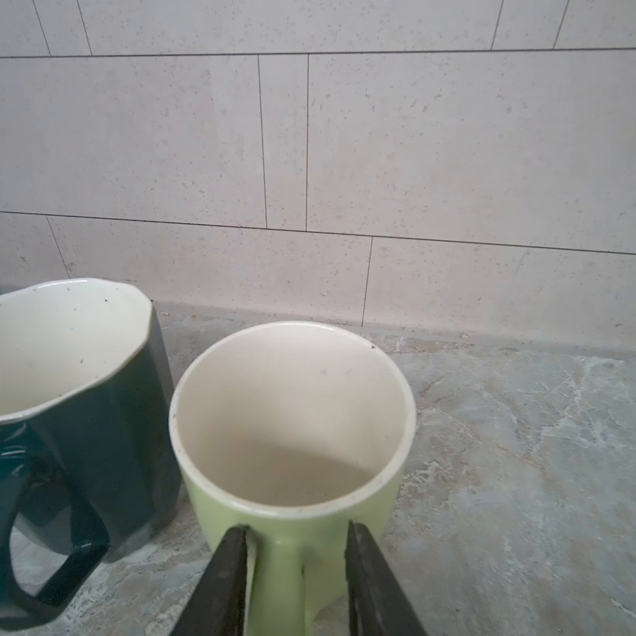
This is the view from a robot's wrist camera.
You point straight at the dark teal mug at (61, 356) after moving 0.108 m left and 0.007 m up.
